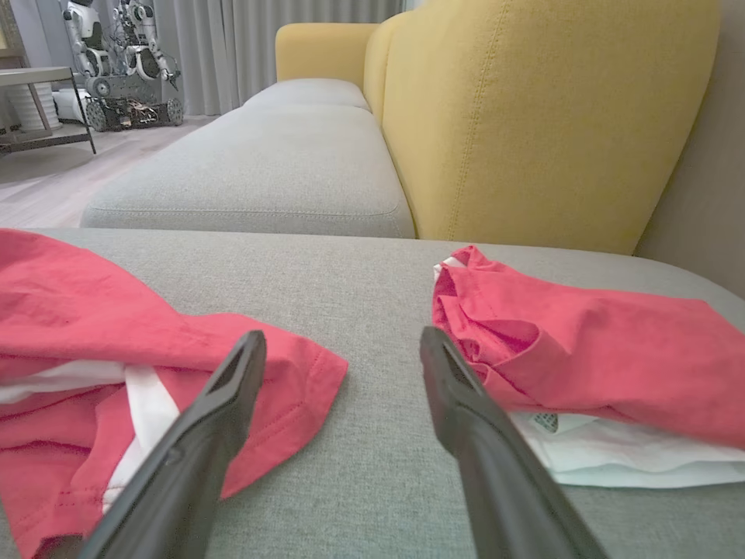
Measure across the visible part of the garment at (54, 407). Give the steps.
Physical size ≈ 14.3 cm
Endpoints: (9, 521), (113, 264)
Size in the image = √((113 − 9)² + (521 − 264)²) = 277 px
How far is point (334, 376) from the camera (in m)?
0.217
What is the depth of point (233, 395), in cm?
8.3
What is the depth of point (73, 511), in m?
0.144
